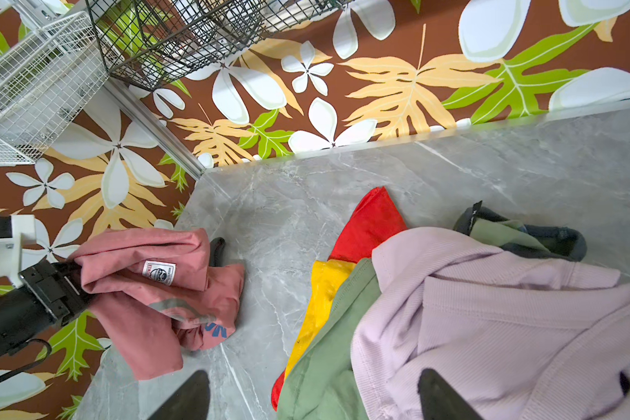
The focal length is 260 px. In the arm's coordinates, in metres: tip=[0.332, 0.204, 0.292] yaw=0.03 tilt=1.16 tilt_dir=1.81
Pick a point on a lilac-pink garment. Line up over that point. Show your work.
Lilac-pink garment: at (530, 332)
Going straight down, the gripper lands at: (398, 417)
Error right in the image ≈ 0.103 m
Error up in the image ≈ 0.039 m
Image right, in the arm's axes = (cos(yaw), sin(yaw)) = (cos(0.03), sin(0.03)) = (1.000, 0.030)
Image up, in the arm's axes = (-sin(yaw), cos(yaw)) = (-0.030, 1.000)
Move = error right × image right + error up × image up = 0.103 × (1.000, 0.030) + 0.039 × (-0.030, 1.000) = (0.102, 0.042) m
New position = tip + move = (0.332, 0.204) + (0.102, 0.042) = (0.434, 0.246) m
Distance to move = √(0.102² + 0.042²) = 0.110 m
Lined up to begin with (within 0.02 m)? 0.110 ≥ 0.02, so no
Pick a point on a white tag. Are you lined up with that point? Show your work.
White tag: at (156, 270)
Going straight down, the gripper lands at: (398, 417)
Error right in the image ≈ -0.295 m
Error up in the image ≈ 0.174 m
Image right, in the arm's axes = (cos(yaw), sin(yaw)) = (cos(0.03), sin(0.03)) = (1.000, 0.030)
Image up, in the arm's axes = (-sin(yaw), cos(yaw)) = (-0.030, 1.000)
Move = error right × image right + error up × image up = -0.295 × (1.000, 0.030) + 0.174 × (-0.030, 1.000) = (-0.300, 0.165) m
New position = tip + move = (0.332, 0.204) + (-0.300, 0.165) = (0.032, 0.369) m
Distance to move = √((-0.300)² + 0.165²) = 0.342 m
Lined up (within 0.02 m)? 0.342 ≥ 0.02, so no
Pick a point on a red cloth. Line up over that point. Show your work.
Red cloth: at (376, 222)
Going straight down, the gripper lands at: (398, 417)
Error right in the image ≈ 0.002 m
Error up in the image ≈ 0.244 m
Image right, in the arm's axes = (cos(yaw), sin(yaw)) = (cos(0.03), sin(0.03)) = (1.000, 0.030)
Image up, in the arm's axes = (-sin(yaw), cos(yaw)) = (-0.030, 1.000)
Move = error right × image right + error up × image up = 0.002 × (1.000, 0.030) + 0.244 × (-0.030, 1.000) = (-0.005, 0.244) m
New position = tip + move = (0.332, 0.204) + (-0.005, 0.244) = (0.327, 0.448) m
Distance to move = √((-0.005)² + 0.244²) = 0.244 m
Lined up to begin with (within 0.02 m)? 0.244 ≥ 0.02, so no
